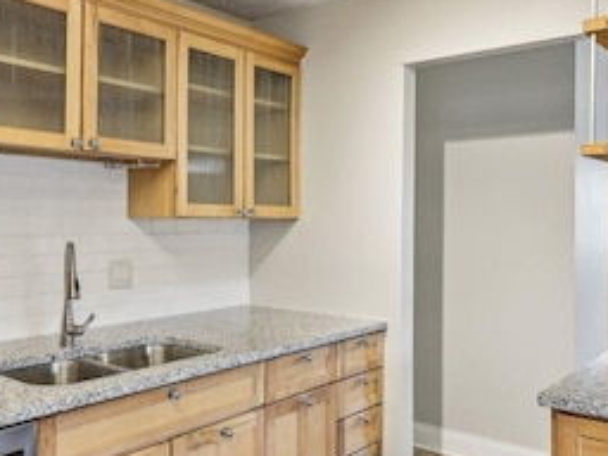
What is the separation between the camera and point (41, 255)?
8.02 ft

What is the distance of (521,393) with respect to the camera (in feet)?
12.5

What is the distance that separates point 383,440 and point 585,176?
137cm

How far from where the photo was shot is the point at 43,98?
2.13m

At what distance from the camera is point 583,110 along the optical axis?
8.86 feet

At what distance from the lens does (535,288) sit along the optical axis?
3.75 metres

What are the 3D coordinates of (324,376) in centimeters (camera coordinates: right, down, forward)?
(6, 58, 271)

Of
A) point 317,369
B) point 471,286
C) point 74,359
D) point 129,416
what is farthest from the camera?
point 471,286

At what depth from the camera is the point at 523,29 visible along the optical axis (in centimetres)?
273

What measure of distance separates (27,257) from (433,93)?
2536 mm

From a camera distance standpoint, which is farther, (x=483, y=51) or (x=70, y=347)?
(x=483, y=51)

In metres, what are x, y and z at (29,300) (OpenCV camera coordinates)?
(-1.02, 0.27, 2.40)

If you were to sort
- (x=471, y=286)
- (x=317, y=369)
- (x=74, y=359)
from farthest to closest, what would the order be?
1. (x=471, y=286)
2. (x=317, y=369)
3. (x=74, y=359)

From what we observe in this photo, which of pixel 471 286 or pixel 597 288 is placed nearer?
pixel 597 288

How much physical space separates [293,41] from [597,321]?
1.79m

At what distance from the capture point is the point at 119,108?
7.89 ft

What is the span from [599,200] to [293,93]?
140cm

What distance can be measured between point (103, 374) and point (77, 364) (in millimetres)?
100

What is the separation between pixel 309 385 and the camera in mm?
2638

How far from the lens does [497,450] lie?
3.88m

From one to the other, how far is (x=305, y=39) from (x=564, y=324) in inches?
75.8

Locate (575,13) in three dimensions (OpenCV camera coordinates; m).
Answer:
(0.95, -0.77, 2.63)

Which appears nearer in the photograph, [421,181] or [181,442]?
[181,442]
